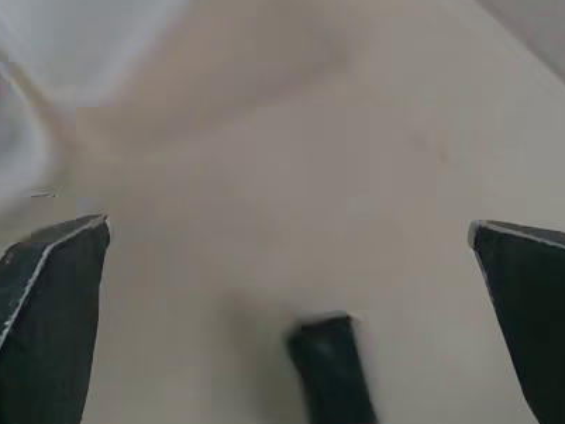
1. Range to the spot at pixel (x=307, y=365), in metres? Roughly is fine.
0.14m from the camera.
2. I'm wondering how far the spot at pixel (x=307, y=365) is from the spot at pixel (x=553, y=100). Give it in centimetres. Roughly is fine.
Best guess: 12cm.
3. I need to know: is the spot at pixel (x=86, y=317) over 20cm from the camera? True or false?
False
